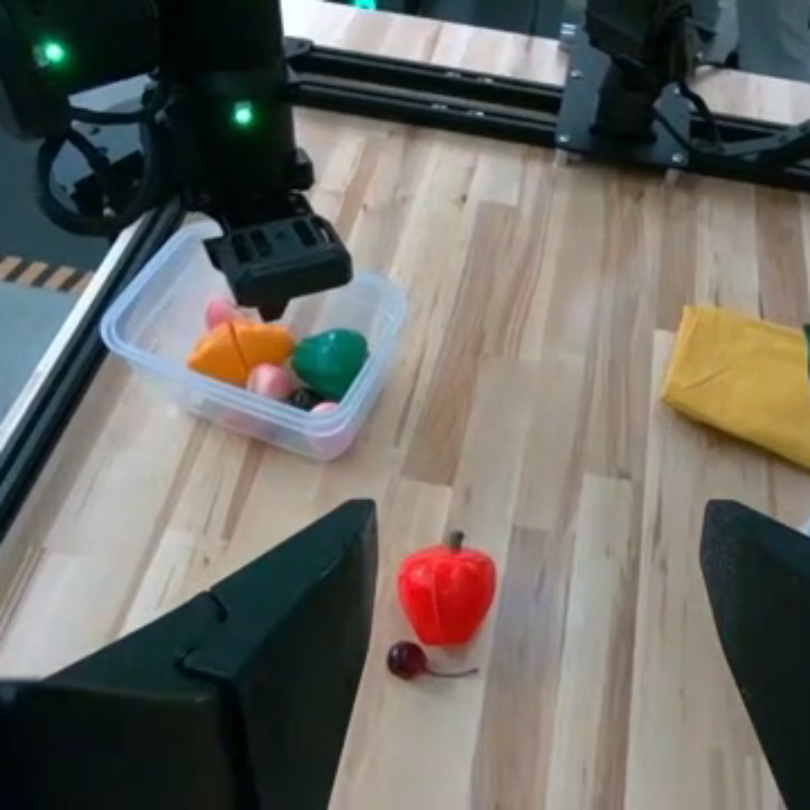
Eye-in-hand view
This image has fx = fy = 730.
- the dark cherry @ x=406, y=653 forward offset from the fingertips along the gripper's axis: 25.8cm
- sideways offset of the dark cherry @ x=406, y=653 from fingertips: 6.0cm to the left
